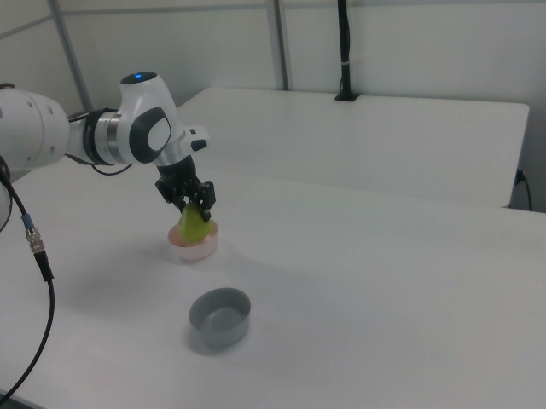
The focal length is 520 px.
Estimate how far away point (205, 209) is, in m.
1.141
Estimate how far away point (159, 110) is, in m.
0.950
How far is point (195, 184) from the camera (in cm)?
109.5
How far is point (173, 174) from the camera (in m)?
1.061
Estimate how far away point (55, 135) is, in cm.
70.7
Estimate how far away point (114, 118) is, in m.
0.918
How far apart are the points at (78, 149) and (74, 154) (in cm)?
1.3
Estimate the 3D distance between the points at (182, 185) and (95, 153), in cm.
22.2
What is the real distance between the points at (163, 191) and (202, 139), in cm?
18.1
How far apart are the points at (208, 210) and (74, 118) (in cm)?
34.6
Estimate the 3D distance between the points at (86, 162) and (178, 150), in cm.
17.5
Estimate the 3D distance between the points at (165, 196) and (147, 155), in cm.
24.6
